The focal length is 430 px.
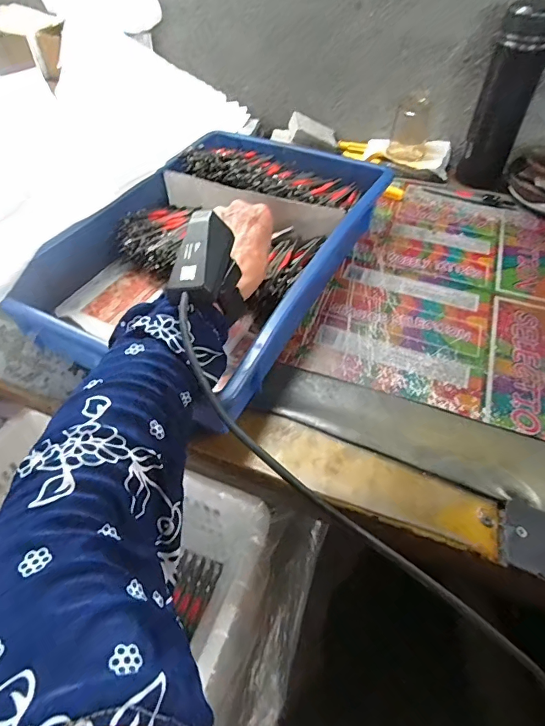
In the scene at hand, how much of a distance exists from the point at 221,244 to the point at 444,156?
57.3cm

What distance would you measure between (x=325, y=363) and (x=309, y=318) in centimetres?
6.5

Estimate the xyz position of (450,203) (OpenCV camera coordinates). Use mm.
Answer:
(266, -243, 647)

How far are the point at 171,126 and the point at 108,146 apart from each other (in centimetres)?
9.6

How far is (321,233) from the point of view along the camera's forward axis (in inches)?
20.59

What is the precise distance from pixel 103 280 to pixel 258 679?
1.600 ft

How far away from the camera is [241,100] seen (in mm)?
762

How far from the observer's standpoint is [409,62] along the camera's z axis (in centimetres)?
63.3

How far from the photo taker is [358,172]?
58.4 centimetres

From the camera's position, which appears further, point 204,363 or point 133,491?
point 204,363

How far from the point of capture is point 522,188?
63.9 cm

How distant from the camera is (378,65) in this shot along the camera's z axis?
0.652 meters

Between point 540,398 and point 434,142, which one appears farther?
point 434,142

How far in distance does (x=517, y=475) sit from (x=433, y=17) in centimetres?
61.6

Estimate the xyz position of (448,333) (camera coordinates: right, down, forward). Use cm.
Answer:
(18.9, -3.4, 47.7)

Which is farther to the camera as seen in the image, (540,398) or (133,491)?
(540,398)

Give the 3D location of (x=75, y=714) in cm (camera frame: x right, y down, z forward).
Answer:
(-6.1, 10.8, 14.0)

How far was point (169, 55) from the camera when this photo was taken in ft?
2.400

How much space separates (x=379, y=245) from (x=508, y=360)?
22.0 cm

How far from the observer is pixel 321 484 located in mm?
364

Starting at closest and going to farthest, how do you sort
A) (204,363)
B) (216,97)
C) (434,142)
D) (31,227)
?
(204,363) → (31,227) → (216,97) → (434,142)

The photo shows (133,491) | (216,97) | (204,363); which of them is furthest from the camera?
(216,97)

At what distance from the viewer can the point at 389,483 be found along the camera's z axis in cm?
36.5
